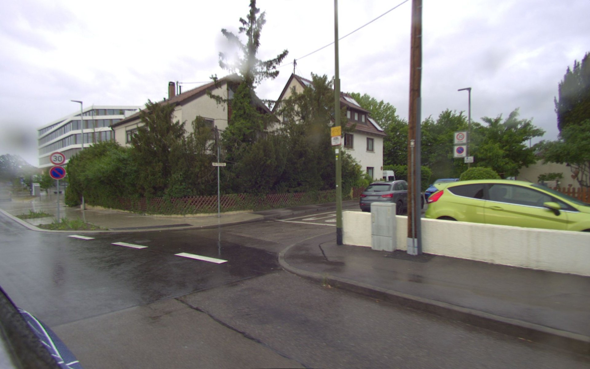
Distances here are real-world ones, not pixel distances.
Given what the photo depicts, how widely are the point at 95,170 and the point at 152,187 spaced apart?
5.22m

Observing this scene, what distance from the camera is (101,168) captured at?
53.8 ft

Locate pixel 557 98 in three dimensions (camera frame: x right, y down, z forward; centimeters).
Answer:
(1276, -395, 1464)

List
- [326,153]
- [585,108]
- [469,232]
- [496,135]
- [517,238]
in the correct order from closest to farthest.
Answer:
[517,238]
[469,232]
[585,108]
[496,135]
[326,153]

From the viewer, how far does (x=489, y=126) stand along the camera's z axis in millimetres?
16888

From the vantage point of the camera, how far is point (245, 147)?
14.8 m

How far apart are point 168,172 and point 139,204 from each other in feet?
7.23

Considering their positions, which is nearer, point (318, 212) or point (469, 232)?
point (469, 232)

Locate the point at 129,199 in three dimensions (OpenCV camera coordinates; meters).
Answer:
(-8.82, 0.83, 16.84)

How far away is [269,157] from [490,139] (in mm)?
11222

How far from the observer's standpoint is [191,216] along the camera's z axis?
551 inches

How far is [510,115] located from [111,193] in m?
22.3

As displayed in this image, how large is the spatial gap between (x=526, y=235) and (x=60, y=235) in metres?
13.5

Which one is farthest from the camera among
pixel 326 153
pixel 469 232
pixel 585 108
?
pixel 326 153

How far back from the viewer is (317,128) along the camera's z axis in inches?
789

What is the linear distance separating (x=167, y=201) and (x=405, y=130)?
36.1m

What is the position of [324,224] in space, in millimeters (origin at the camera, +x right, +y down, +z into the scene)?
(1360, 1589, 12249)

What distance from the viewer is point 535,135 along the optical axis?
15.3 metres

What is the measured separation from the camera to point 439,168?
40.7 meters

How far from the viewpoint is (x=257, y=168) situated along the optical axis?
1487 cm

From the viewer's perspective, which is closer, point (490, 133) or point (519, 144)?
point (519, 144)

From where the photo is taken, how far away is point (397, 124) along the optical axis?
43.8m
